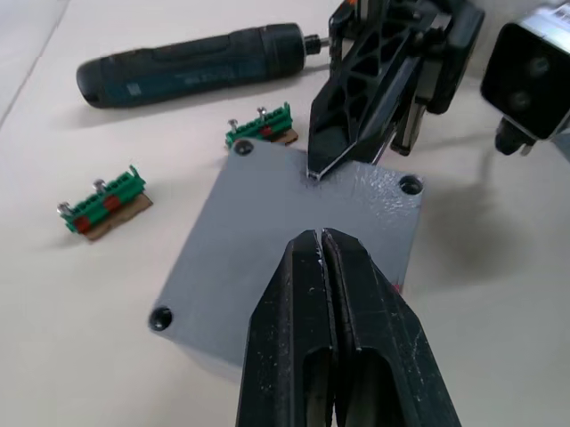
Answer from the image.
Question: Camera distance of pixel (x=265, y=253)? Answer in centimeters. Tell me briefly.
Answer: The distance from the camera to pixel (x=265, y=253) is 11.8 cm.

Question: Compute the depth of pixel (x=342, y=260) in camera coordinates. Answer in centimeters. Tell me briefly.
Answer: Pixel (x=342, y=260) is at a depth of 7.5 cm.

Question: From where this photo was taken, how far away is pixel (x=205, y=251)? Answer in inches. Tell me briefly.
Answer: The camera sees pixel (x=205, y=251) at a depth of 4.7 in.

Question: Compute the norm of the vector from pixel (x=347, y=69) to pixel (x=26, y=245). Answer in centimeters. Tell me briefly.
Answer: distance from pixel (x=347, y=69) to pixel (x=26, y=245) is roughly 20.3 cm

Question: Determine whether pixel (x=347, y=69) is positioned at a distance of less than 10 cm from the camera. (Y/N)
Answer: N

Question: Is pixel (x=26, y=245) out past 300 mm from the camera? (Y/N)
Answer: N

